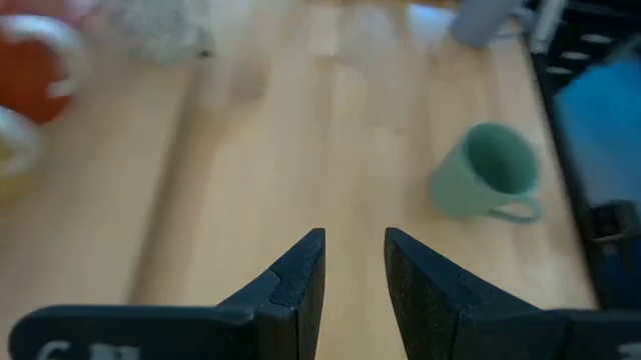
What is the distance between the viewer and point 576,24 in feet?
2.033

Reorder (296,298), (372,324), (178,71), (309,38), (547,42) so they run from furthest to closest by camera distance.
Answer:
(547,42)
(309,38)
(178,71)
(372,324)
(296,298)

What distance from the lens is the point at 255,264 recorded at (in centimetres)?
34.2

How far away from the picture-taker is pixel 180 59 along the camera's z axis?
1.264 ft

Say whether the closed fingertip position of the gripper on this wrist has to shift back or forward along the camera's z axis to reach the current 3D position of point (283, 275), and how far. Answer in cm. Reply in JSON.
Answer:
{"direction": "back", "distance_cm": 3.9}

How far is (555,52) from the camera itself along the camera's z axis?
672 millimetres

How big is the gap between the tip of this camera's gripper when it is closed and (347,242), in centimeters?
26.4

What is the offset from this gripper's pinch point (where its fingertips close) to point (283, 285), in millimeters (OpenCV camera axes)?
(-18, 2, -43)

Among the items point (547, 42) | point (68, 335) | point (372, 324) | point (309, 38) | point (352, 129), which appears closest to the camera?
point (68, 335)

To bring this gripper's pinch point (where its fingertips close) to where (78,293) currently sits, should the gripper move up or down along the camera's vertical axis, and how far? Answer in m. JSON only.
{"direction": "down", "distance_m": 0.073}

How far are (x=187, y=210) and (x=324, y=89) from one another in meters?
0.242

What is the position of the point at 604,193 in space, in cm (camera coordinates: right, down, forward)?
(122.2, 4.4, 139.4)

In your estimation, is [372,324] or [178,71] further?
[178,71]

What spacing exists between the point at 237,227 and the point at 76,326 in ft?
1.078

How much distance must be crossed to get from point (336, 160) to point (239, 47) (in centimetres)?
22.1

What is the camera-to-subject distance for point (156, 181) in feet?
1.049

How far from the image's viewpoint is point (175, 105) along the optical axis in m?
0.359

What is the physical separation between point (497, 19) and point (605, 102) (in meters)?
1.674

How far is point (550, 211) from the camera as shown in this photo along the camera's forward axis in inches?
16.99

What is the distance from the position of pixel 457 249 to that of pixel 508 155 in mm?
125

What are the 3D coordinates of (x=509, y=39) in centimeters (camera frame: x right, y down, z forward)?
(32.9, -25.5, 56.9)

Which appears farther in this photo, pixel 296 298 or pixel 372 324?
pixel 372 324

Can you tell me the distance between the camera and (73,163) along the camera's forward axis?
1.024 feet

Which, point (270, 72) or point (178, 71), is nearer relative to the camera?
point (178, 71)

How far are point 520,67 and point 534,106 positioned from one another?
81 mm

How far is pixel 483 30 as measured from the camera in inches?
20.09

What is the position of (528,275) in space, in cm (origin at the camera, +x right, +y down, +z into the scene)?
(24.7, 11.1, 38.7)
